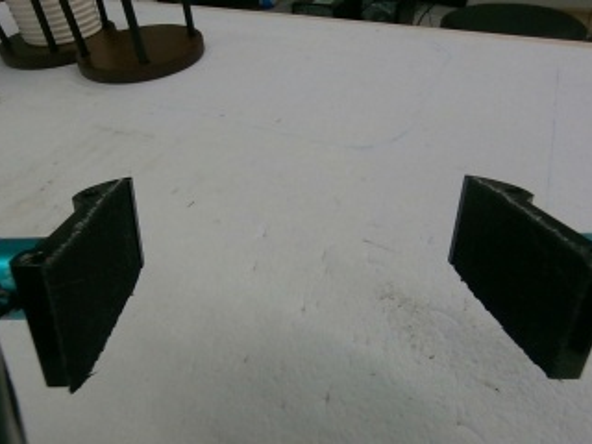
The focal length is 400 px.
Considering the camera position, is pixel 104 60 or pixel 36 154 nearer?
pixel 36 154

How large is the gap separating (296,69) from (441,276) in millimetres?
209

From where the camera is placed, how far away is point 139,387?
0.419ft

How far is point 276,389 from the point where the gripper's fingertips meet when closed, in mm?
50

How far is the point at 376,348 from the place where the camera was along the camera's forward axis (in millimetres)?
138

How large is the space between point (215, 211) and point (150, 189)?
0.041m

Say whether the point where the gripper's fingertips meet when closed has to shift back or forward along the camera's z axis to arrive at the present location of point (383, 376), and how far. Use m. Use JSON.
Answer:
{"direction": "forward", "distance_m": 0.018}

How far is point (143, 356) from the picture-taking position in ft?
0.446

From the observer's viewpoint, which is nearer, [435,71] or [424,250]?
[424,250]

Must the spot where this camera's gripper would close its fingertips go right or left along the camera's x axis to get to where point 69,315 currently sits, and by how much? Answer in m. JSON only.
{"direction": "left", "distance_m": 0.041}

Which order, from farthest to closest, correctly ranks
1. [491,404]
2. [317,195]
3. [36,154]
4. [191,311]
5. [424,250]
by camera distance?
1. [36,154]
2. [317,195]
3. [424,250]
4. [191,311]
5. [491,404]

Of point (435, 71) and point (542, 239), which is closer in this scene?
point (542, 239)

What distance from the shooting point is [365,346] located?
13.8 centimetres

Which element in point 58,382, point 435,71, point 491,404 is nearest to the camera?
point 58,382

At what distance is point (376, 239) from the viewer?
0.175m

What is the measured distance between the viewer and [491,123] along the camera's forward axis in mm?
241

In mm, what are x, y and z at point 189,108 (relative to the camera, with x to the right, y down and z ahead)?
(-72, -77, 267)

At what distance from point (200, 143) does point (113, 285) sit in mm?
160

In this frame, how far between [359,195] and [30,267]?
0.506 feet

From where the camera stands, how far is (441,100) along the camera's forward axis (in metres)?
0.263

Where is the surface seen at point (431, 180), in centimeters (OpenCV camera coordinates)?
(6.6, -2.1, 20.4)

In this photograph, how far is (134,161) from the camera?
22.3cm

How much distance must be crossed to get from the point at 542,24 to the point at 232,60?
0.950m

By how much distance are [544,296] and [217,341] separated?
10.0 cm

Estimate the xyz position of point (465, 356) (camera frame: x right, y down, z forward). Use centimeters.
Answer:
(5.5, 4.4, 13.6)

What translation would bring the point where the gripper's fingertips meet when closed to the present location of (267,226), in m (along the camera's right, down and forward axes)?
(-0.013, -0.004, 0.069)

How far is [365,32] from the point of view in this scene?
358 millimetres
